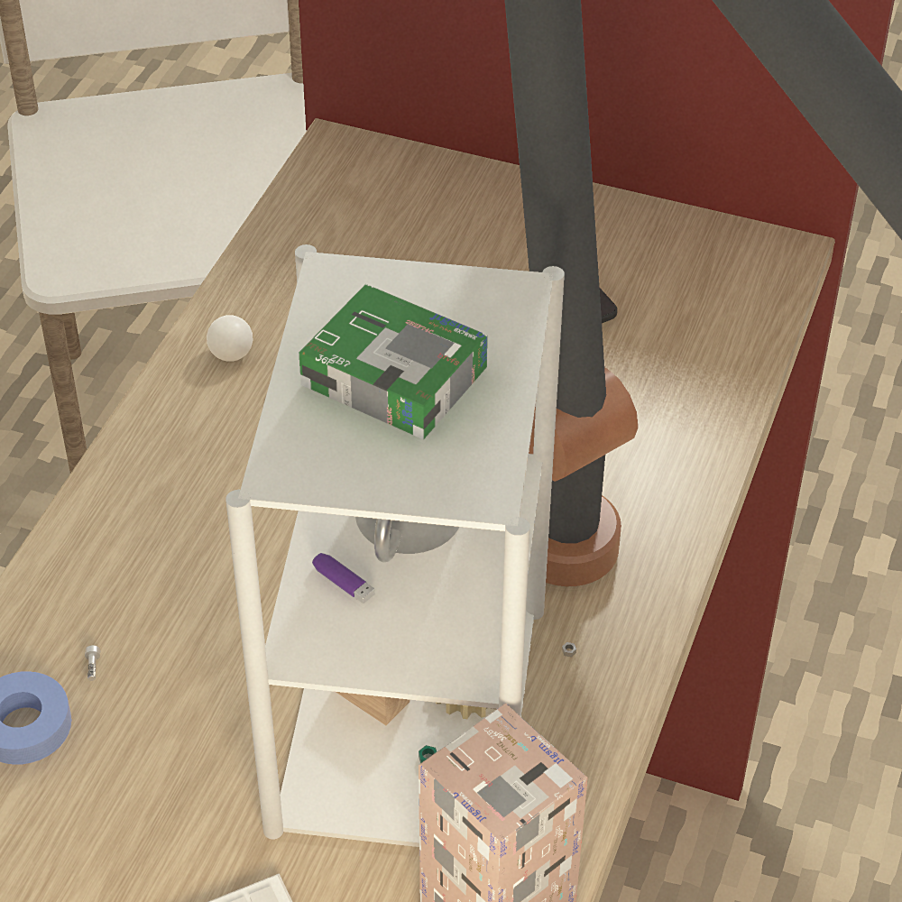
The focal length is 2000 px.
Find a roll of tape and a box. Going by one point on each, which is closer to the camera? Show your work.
Roll of tape: pixel (43, 728), depth ~ 144.3 cm
Box: pixel (393, 361), depth ~ 119.5 cm
Comparison: 119.5 < 144.3
Answer: box
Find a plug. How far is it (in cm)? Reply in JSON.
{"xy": [343, 577], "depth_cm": 132.5}
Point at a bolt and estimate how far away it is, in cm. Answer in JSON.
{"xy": [92, 658], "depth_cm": 150.0}
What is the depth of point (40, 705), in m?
1.468
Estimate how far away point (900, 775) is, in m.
2.543
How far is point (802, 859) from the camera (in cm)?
245.6
